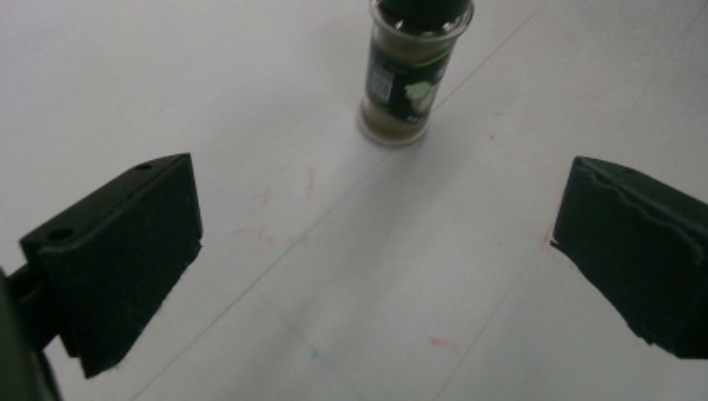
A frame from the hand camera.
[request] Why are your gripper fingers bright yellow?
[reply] They aren't; they're dark, nearly black.
[request] closest to cam between the point at (x=535, y=385) and the point at (x=411, y=146)? Tell me briefly.
[reply] Closer: the point at (x=535, y=385)
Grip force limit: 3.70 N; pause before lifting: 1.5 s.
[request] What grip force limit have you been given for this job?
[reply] 3.70 N
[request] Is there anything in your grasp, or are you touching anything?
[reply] No, the gripper is open with nothing between its fingers.
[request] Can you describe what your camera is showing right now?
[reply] Two dark gripper fingers are open above a white, marked surface, with a small glass jar with a dark lid and a green label standing beyond them.
